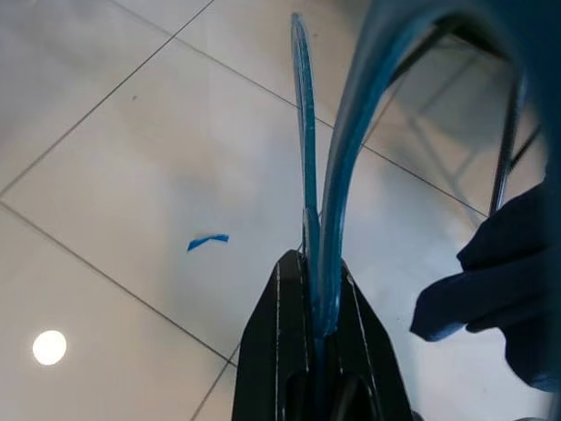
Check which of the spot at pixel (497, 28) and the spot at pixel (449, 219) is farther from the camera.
the spot at pixel (449, 219)
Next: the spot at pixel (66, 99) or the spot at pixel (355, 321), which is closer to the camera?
the spot at pixel (355, 321)
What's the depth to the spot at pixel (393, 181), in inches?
35.6 inches
